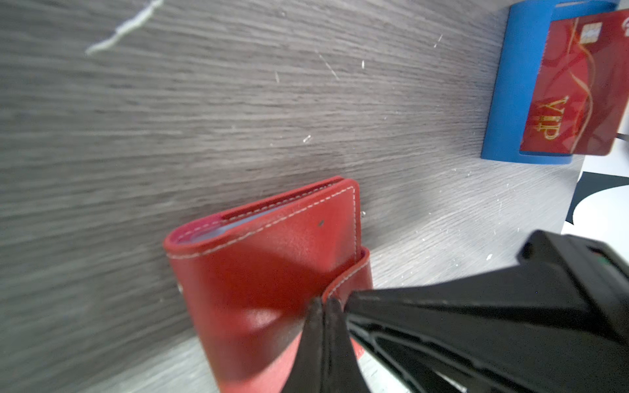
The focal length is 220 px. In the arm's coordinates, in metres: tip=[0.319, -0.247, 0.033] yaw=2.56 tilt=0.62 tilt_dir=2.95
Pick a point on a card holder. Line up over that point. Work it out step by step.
Card holder: at (269, 254)
Where the gripper would land: (298, 292)
Gap right in the picture ≈ -0.022 m
Gap up in the picture ≈ 0.037 m
Picture right, in the arm's axes = (cos(yaw), sin(yaw)) = (cos(2.56), sin(2.56)) = (-0.836, 0.549)
Picture up, in the arm's axes = (-sin(yaw), cos(yaw)) = (-0.549, -0.836)
Move = gap right × picture right + gap up × picture up = -0.022 × (-0.836, 0.549) + 0.037 × (-0.549, -0.836) = (-0.002, -0.043) m
New position = tip + move = (0.319, -0.247) + (-0.002, -0.043) = (0.317, -0.290) m
Distance to move = √((-0.002)² + (-0.043)²) = 0.043 m
Lined up to begin with (within 0.02 m)? 0.043 ≥ 0.02, so no
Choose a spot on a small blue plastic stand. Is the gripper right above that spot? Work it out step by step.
Small blue plastic stand: at (531, 15)
Where the gripper would land: (298, 292)
Gap right in the picture ≈ 0.174 m
Gap up in the picture ≈ 0.145 m
Picture right, in the arm's axes = (cos(yaw), sin(yaw)) = (cos(2.56), sin(2.56)) = (-0.836, 0.549)
Picture up, in the arm's axes = (-sin(yaw), cos(yaw)) = (-0.549, -0.836)
Move = gap right × picture right + gap up × picture up = 0.174 × (-0.836, 0.549) + 0.145 × (-0.549, -0.836) = (-0.225, -0.026) m
New position = tip + move = (0.319, -0.247) + (-0.225, -0.026) = (0.094, -0.273) m
Distance to move = √((-0.225)² + (-0.026)²) = 0.226 m
Lined up (within 0.02 m)? 0.226 ≥ 0.02, so no
